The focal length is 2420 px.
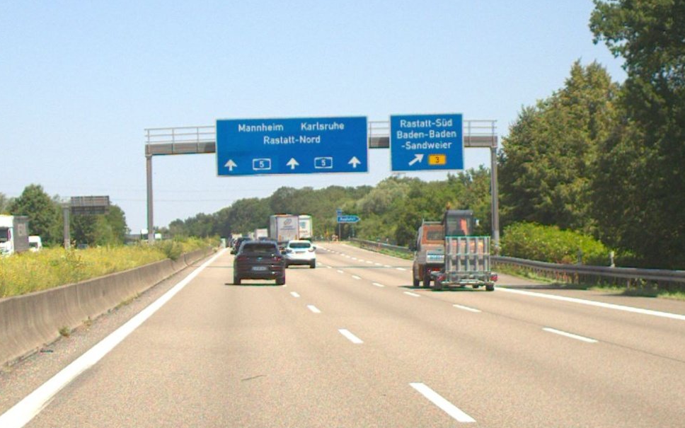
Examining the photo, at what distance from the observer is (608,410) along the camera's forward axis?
74.0 ft

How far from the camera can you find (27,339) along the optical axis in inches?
1240

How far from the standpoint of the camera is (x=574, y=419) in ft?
70.7

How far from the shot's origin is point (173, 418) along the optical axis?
21.2m

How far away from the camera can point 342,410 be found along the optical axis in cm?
2251

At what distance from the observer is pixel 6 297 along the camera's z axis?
31.3m
